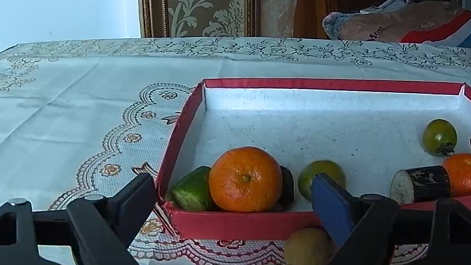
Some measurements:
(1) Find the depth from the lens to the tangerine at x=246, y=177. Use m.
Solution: 0.192 meters
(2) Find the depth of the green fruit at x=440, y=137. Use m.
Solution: 0.268 meters
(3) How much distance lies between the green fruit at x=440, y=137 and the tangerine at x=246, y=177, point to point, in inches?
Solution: 7.5 inches
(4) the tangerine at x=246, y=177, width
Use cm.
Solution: 4.2 centimeters
